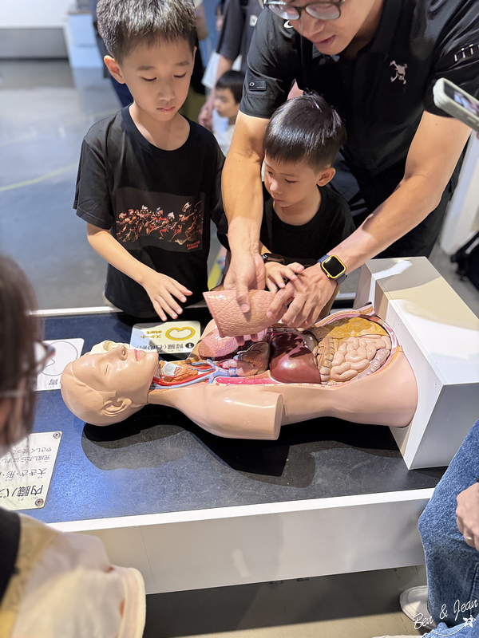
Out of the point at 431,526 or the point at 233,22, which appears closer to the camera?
the point at 431,526

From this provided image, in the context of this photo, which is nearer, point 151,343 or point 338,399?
point 338,399

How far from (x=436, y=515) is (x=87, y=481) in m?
0.84

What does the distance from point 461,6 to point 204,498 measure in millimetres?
1250

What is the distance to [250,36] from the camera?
2.71m

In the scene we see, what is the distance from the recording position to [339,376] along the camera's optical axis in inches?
47.8

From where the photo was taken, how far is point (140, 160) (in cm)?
134

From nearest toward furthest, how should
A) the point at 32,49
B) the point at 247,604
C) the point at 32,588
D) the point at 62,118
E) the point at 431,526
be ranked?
the point at 32,588
the point at 431,526
the point at 247,604
the point at 62,118
the point at 32,49

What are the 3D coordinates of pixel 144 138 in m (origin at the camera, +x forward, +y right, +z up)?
(1.32, -0.26, 0.50)

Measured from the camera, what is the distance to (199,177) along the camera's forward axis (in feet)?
4.64

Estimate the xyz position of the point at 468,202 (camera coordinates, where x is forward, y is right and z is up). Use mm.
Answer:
(2930, 1409, 716)

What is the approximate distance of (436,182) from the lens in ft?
3.85

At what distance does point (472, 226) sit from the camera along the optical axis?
2982mm

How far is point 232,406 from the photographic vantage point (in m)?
1.14

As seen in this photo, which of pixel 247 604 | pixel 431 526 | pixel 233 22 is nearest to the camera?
pixel 431 526

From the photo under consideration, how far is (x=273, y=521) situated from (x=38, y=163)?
4.06 m

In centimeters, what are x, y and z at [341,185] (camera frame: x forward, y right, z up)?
(156, 33, 44)

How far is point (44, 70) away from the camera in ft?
22.3

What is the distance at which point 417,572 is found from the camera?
1.46 m

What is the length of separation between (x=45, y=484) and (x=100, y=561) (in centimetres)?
60

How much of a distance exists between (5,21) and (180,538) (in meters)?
8.03

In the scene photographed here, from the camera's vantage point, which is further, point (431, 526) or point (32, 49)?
point (32, 49)

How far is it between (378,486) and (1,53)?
8.43 m
